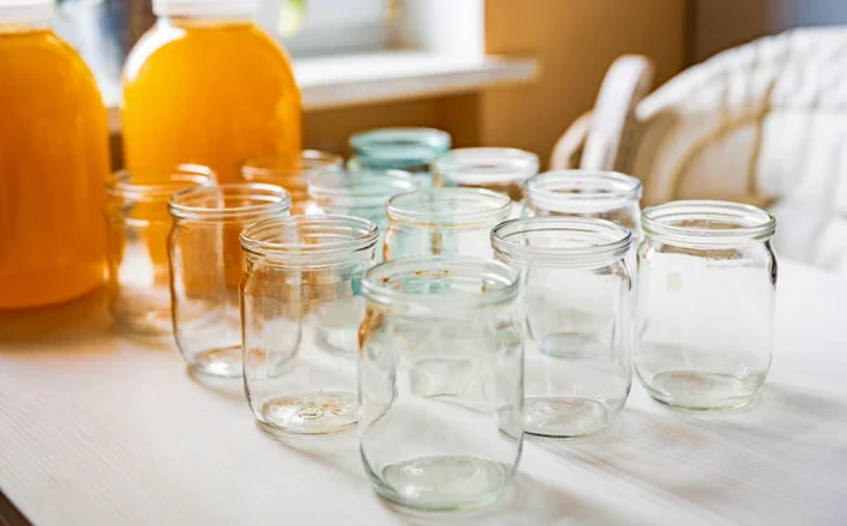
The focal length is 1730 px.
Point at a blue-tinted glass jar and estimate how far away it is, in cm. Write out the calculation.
Position in the image: (400, 150)
Endpoints: (352, 150), (449, 150)
Size in pixels = 449 − 352 = 97 px
Physical size ≈ 7.7 cm
Depth = focal length × physical size ÷ size in pixels = 1730 × 7.7 ÷ 97 = 137.3 cm
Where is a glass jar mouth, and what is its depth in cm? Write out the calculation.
Position in the image: (448, 279)
Endpoints: (362, 285), (518, 282)
Size in pixels = √((518 − 362)² + (285 − 282)²) = 156 px
Physical size ≈ 8.6 cm
Depth = focal length × physical size ÷ size in pixels = 1730 × 8.6 ÷ 156 = 95.4 cm
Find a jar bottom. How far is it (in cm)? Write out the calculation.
Position in the image: (443, 482)
Endpoints: (376, 484), (508, 481)
Size in pixels = √((508 − 376)² + (484 − 481)²) = 132 px
Physical size ≈ 7.1 cm
Depth = focal length × physical size ÷ size in pixels = 1730 × 7.1 ÷ 132 = 93.1 cm
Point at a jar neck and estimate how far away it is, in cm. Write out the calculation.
Position in the image: (707, 223)
Endpoints: (641, 222), (775, 226)
Size in pixels = √((775 − 641)² + (226 − 222)²) = 134 px
Physical size ≈ 8.4 cm
Depth = focal length × physical size ÷ size in pixels = 1730 × 8.4 ÷ 134 = 108.4 cm
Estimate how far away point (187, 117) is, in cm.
134.9
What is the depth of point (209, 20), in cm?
135.5
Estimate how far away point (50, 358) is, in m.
1.166
